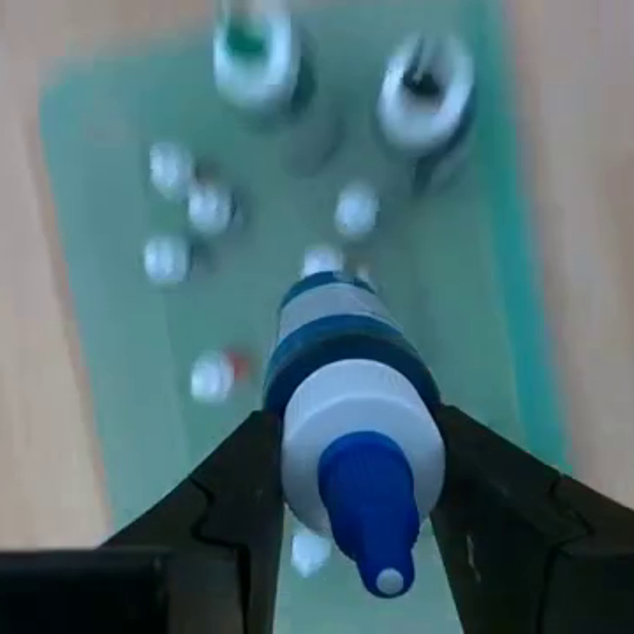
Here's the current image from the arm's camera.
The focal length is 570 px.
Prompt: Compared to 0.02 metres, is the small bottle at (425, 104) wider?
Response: yes

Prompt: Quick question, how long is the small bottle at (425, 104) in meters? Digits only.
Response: 0.077

